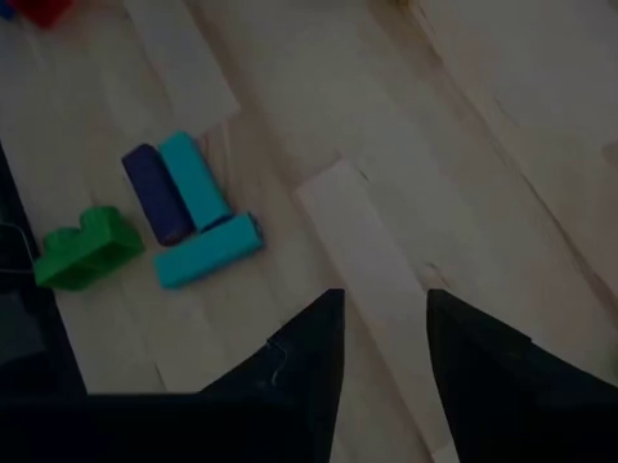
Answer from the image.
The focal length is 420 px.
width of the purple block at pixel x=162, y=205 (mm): 27
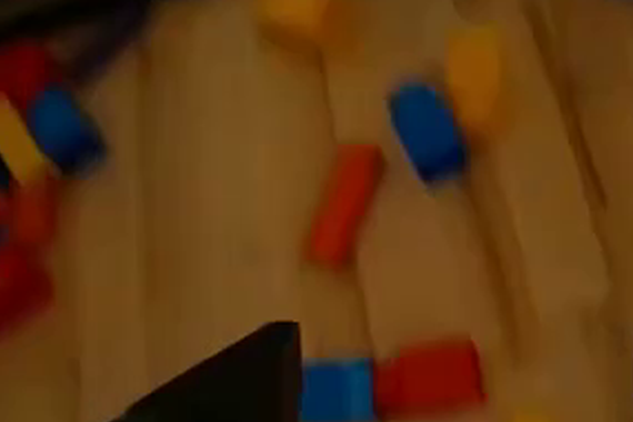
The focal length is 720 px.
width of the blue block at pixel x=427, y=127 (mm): 31
